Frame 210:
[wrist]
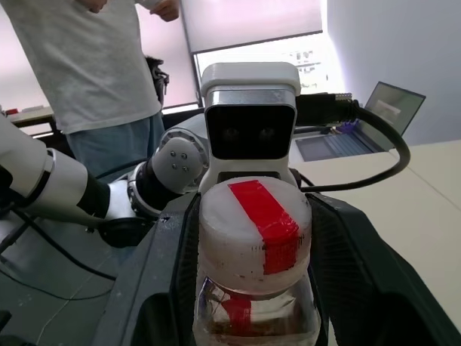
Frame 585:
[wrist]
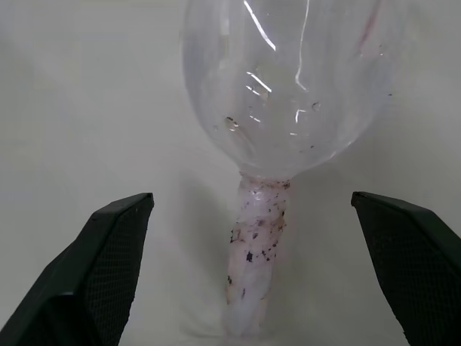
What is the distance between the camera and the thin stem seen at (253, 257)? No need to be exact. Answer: Roughly 0.10 metres
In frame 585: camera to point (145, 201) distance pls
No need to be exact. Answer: Roughly 0.09 metres
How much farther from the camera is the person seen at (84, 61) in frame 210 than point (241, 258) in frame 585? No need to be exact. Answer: 0.75 metres
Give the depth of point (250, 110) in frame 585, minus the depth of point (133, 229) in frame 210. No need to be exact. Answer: -0.20 metres
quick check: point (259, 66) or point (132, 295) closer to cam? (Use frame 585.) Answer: Point (132, 295)
